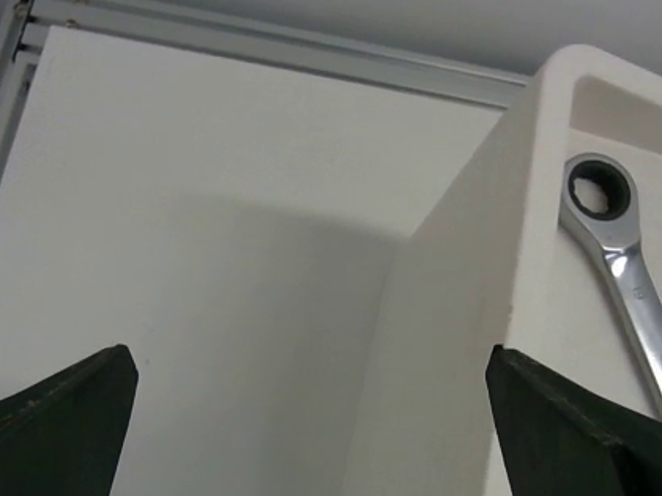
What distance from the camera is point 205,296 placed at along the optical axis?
47.6 cm

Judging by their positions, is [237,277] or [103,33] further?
[103,33]

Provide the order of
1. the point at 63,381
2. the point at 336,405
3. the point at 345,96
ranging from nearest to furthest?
the point at 63,381 < the point at 336,405 < the point at 345,96

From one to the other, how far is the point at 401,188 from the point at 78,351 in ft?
0.95

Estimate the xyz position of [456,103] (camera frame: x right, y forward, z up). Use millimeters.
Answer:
(115, 573, 133)

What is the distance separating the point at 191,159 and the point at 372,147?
154 millimetres

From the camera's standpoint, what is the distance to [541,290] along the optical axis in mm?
216

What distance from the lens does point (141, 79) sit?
535 mm

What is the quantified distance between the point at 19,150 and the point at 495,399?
0.47 metres

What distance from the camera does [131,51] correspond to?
1.783 ft

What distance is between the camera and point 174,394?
1.471 feet

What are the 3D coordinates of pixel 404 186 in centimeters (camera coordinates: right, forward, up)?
(6.3, 53.2, 5.2)

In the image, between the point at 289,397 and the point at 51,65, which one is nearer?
the point at 289,397

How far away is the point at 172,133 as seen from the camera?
52.1cm

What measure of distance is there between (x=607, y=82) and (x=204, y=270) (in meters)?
0.32

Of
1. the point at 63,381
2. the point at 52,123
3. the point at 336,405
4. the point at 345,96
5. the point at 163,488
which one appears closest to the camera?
the point at 63,381

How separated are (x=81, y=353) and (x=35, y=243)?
0.311ft

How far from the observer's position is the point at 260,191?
1.684 feet

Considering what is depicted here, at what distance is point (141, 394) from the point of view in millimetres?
445

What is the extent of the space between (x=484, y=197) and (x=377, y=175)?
258mm

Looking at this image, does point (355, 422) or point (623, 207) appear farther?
point (355, 422)

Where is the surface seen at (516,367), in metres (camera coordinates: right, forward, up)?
(0.038, 0.125, -0.025)

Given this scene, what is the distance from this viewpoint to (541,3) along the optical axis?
0.54 meters
